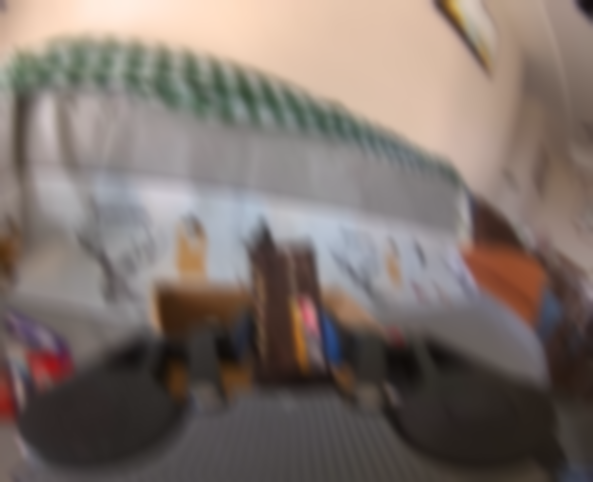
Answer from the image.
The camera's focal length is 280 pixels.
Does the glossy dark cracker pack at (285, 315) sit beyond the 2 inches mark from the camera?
yes
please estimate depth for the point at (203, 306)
12.7 inches from the camera.
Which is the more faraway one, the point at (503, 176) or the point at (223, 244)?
The point at (503, 176) sits farther back.
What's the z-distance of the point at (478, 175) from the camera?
That's 57.6 inches.
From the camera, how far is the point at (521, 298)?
I'd say 35.2 inches.
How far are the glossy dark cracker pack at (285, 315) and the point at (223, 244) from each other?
Somewhere around 18.9 inches.
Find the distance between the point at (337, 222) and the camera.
29.3 inches, roughly.
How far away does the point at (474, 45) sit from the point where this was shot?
I'd estimate 38.2 inches.
